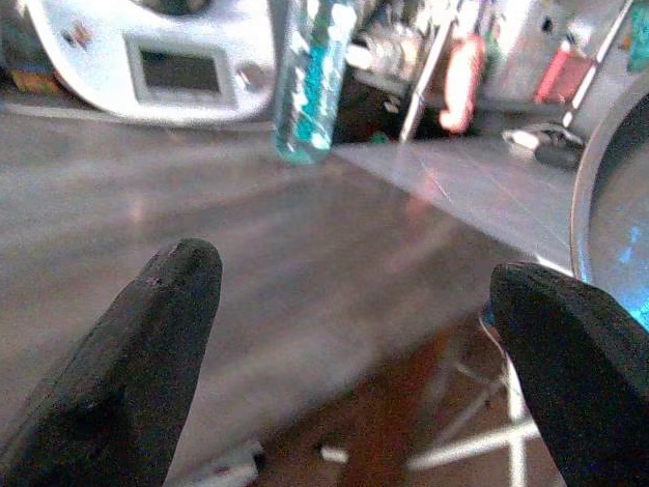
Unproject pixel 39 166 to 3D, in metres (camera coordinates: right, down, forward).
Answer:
(-0.253, -0.069, 0.377)

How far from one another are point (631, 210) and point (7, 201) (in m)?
0.394

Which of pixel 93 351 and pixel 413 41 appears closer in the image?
pixel 93 351

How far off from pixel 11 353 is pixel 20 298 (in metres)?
0.043

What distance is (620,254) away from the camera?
0.158 metres

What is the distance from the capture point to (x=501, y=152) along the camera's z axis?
738mm

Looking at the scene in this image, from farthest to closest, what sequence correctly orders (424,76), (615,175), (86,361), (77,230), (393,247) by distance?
1. (424,76)
2. (393,247)
3. (77,230)
4. (615,175)
5. (86,361)

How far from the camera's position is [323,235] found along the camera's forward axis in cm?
37.0

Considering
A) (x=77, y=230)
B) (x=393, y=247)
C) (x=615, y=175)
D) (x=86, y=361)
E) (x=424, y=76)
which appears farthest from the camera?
(x=424, y=76)

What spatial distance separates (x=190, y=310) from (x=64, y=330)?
188 mm

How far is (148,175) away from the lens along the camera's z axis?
40.0cm

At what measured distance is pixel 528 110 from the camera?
3.085 feet

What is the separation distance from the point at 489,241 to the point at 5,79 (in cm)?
61.1

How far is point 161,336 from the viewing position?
0.224 ft

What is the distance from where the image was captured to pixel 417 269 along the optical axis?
13.87 inches

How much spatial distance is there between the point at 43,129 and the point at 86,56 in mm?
94

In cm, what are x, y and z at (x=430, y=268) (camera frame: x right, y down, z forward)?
(9.0, 2.1, 35.7)

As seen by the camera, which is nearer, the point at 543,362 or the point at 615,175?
the point at 543,362

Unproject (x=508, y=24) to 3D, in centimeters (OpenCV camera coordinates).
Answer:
(34.2, -40.8, 77.5)

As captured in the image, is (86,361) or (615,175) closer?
(86,361)

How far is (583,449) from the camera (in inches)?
2.72

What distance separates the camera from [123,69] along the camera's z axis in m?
0.485

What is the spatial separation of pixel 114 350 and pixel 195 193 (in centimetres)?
34.4
